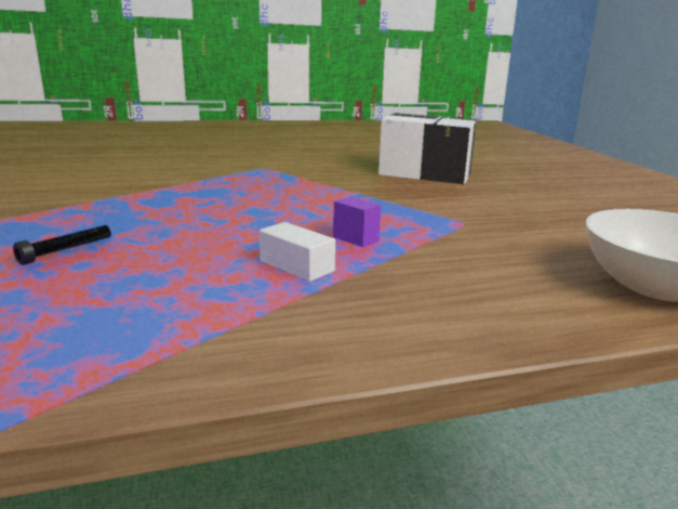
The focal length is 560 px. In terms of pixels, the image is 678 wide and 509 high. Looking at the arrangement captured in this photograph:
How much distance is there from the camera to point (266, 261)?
1.509 ft

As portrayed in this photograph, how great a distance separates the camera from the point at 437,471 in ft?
4.15

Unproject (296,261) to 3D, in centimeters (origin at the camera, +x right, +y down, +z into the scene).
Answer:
(-3.2, 0.5, 43.5)

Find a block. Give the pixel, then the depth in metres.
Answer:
(356, 221), 0.498 metres

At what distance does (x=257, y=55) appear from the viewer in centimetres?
109.9

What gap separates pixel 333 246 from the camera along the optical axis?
44.1 centimetres

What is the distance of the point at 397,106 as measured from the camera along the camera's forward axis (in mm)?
1205

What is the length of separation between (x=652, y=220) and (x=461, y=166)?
0.28 meters

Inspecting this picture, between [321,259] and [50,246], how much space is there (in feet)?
0.71

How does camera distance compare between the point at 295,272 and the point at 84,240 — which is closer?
the point at 295,272

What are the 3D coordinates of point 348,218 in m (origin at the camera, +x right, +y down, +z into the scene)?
(0.009, -0.033, 0.504)

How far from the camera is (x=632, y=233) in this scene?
48.1 centimetres

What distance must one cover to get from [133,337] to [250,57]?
861mm

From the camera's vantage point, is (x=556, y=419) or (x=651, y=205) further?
(x=556, y=419)

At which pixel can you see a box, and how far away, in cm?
(427, 147), 72.0 cm

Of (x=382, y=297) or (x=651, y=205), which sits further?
(x=651, y=205)

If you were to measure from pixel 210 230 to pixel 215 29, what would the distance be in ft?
2.20

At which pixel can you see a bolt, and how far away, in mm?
(60, 244), 462 mm

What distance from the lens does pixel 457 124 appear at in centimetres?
70.8

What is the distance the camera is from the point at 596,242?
42.1 cm
